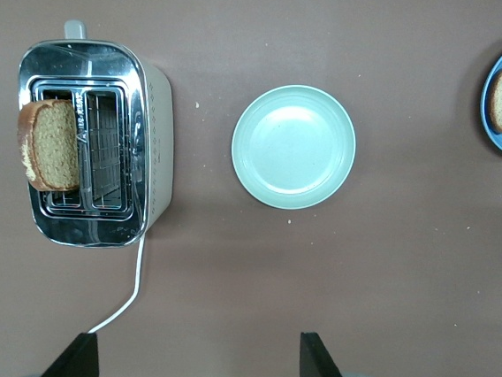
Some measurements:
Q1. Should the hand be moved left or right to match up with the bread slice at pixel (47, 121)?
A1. left

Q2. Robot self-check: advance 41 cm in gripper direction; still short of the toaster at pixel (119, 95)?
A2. no

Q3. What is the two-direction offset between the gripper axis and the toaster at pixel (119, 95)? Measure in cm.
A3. left 10.7 cm and up 17.3 cm

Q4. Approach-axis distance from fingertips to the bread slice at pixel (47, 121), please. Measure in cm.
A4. about 22.8 cm

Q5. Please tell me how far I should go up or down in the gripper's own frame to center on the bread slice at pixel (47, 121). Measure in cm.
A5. up 14.1 cm

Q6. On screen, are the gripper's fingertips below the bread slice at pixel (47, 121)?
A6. yes

